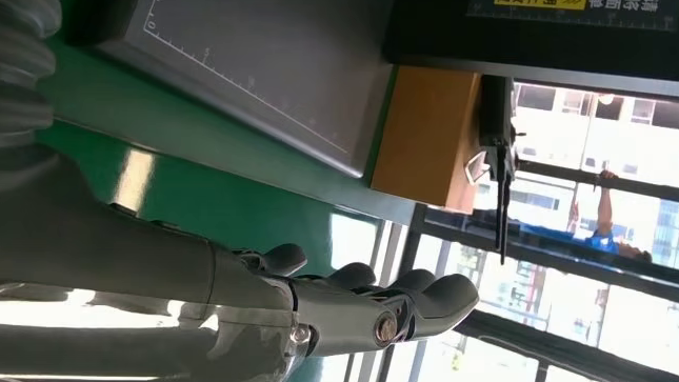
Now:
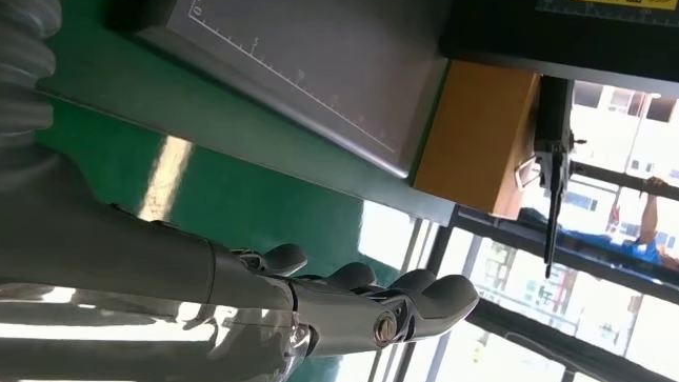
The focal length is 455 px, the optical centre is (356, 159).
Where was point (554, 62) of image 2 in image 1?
[486, 61]
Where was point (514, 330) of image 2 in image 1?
[488, 332]
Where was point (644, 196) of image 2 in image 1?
[598, 189]
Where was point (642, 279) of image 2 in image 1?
[604, 269]
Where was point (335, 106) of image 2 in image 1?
[286, 110]
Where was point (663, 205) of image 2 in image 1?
[616, 197]
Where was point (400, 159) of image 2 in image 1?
[353, 159]
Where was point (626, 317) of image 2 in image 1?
[595, 310]
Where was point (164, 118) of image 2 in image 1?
[126, 126]
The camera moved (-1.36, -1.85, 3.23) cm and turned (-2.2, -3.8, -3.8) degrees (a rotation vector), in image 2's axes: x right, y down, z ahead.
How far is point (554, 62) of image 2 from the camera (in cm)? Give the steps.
Same point in image 1: (486, 61)
Lens distortion: small
Corrected for the turn = (486, 61) rotated by (2.2, 3.8, 3.8) degrees = (528, 50)
Disparity in x = 528 - 554 = -26 px
Pixels from centre = 528 - 356 = 172 px
Depth = (focal length × move right - pixels from centre × move ahead) / disparity = (455 × (-1.36) - 172 × 3.23) / (-26) = (-618.8 - 555.56) / (-26) = -1174.36 / (-26) = 45.2 cm
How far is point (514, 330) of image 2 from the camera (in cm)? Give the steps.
Same point in image 1: (488, 332)
Lens distortion: small
Corrected for the turn = (488, 332) rotated by (2.2, 3.8, 3.8) degrees = (508, 325)
Disparity in x = 508 - 514 = -6 px, too small to triangulate
Depth by eye ≈ 259.9 cm
